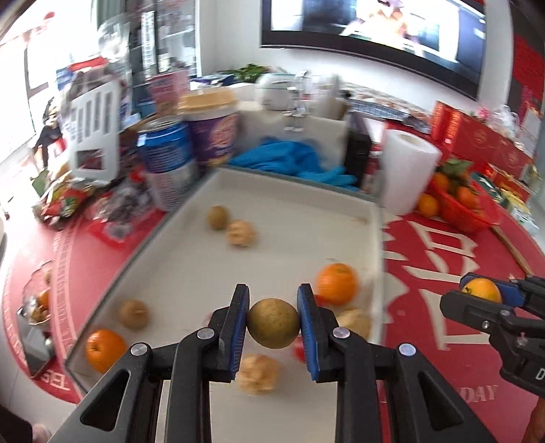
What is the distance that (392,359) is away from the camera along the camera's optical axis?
6.1 cm

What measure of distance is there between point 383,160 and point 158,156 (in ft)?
0.89

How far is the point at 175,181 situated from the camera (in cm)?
23.3

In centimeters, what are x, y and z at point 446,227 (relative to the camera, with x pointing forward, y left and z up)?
(26.2, -26.1, -0.4)

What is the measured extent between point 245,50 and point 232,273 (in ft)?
6.57

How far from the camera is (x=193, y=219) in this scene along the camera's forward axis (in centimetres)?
24.3

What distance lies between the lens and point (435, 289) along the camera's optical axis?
185 mm

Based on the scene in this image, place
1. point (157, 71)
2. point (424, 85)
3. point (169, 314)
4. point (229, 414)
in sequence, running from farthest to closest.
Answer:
point (157, 71), point (424, 85), point (169, 314), point (229, 414)

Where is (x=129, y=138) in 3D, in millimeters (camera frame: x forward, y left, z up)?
(278, 219, 132)

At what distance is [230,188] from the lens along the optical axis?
28.8 centimetres

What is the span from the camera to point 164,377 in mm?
60

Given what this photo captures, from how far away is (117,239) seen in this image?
0.706 ft

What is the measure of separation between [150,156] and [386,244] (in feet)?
0.92

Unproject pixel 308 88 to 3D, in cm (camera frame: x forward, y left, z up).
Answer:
(25.1, -4.6, 17.4)

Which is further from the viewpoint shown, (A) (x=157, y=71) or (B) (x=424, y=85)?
(A) (x=157, y=71)

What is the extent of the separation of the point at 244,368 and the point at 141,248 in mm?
134

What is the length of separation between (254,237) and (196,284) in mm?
78

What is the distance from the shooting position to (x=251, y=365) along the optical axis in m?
0.12

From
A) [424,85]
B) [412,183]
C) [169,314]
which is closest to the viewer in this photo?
[169,314]

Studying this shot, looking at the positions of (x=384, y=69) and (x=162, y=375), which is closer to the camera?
(x=162, y=375)

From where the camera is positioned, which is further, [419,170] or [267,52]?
[267,52]

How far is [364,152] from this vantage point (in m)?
0.27

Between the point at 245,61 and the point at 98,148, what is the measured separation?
1.86m
